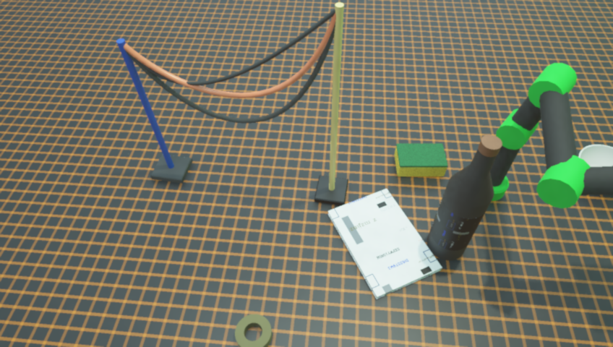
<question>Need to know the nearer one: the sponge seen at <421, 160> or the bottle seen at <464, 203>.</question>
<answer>The bottle</answer>
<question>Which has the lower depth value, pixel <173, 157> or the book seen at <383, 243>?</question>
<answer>The book seen at <383, 243></answer>
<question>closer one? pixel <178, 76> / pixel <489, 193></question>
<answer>Pixel <489, 193></answer>
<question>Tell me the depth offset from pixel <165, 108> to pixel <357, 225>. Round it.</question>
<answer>Approximately -25 cm</answer>
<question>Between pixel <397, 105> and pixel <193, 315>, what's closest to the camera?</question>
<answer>Pixel <193, 315></answer>
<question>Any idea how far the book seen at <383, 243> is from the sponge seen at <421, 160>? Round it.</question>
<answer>Approximately 22 cm</answer>
